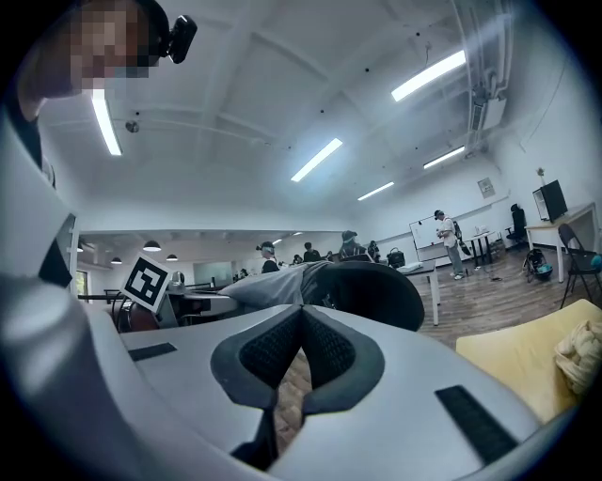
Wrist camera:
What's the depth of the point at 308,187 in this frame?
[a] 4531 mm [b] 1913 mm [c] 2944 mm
a
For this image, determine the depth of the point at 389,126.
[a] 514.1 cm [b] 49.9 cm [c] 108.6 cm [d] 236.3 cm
d
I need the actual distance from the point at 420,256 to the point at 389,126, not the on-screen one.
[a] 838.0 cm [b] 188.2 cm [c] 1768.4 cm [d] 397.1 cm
d
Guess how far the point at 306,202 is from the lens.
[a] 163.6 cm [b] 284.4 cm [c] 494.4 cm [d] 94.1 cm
c
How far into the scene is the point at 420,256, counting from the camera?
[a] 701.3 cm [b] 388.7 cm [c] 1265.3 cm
b
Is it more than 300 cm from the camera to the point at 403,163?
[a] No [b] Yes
b
